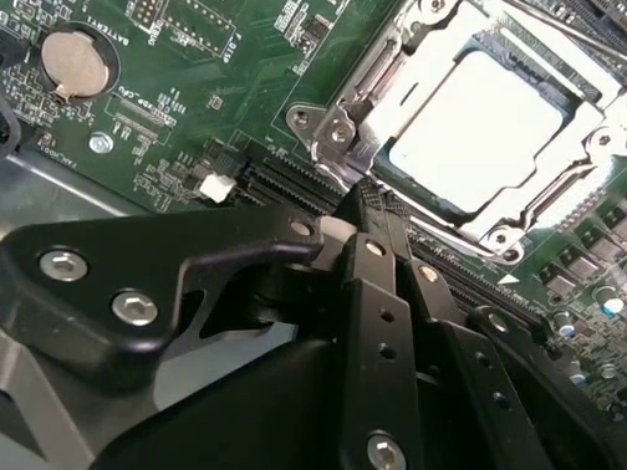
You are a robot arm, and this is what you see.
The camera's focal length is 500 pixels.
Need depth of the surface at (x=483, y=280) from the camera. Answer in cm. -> 19.2 cm
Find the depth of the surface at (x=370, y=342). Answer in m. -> 0.082 m
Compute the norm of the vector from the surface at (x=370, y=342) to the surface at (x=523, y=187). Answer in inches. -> 4.2 in
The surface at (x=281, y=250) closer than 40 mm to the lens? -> no
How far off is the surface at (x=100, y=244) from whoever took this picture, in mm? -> 79 mm
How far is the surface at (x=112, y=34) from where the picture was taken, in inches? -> 6.0 in
